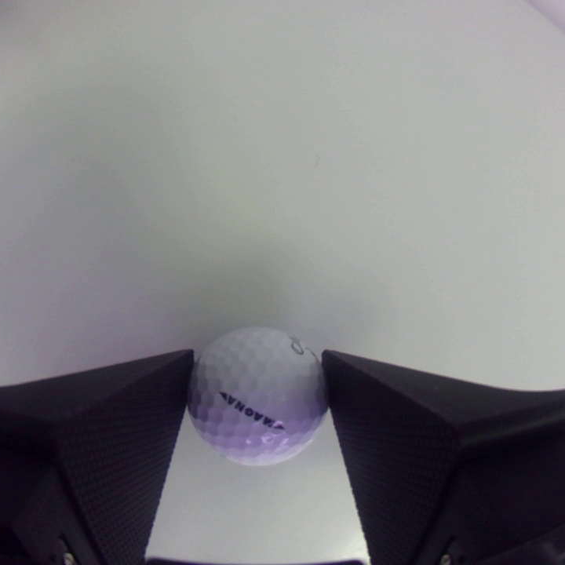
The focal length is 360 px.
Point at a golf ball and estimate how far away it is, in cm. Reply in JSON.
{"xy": [255, 397], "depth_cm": 10.9}
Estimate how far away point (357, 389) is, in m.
0.095
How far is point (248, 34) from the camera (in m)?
0.187
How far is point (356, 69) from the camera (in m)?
0.178
